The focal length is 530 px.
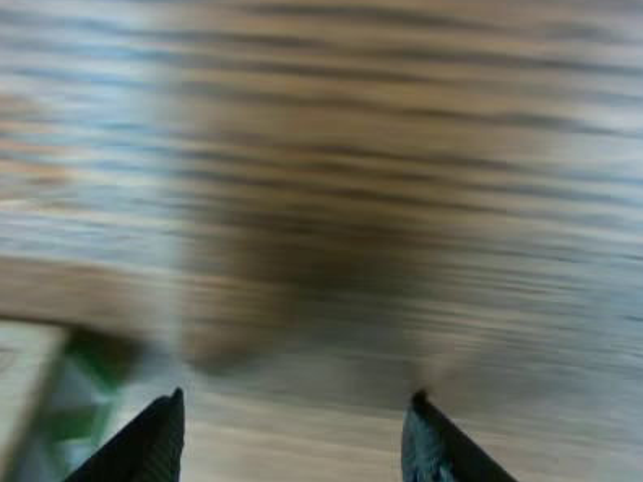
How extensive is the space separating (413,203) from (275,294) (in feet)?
0.08

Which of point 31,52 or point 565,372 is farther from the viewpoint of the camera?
point 565,372

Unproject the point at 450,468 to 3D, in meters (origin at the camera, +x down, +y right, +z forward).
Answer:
(0.029, 0.017, 0.070)

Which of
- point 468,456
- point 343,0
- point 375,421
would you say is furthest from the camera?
point 375,421

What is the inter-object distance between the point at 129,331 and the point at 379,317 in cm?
4.2

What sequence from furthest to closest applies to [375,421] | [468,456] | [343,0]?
[375,421], [468,456], [343,0]

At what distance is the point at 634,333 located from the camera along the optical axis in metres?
0.07

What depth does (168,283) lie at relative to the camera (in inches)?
2.85

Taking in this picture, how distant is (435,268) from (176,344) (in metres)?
0.05

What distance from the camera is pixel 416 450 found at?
0.09 metres

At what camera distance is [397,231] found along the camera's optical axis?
5.9cm

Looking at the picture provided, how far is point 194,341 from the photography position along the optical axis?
8.6 centimetres

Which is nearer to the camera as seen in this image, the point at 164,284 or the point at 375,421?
the point at 164,284

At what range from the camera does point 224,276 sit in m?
0.07

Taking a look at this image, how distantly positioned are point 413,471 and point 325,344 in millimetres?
27

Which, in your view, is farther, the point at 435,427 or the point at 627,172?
the point at 435,427

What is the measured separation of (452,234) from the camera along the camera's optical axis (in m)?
0.06

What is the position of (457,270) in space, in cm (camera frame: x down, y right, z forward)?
(0.3, 1.6, 6.3)

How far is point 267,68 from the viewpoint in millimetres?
44

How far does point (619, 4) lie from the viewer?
0.04 meters

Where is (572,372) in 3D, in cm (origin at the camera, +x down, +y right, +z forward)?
(1.9, 3.7, 8.0)
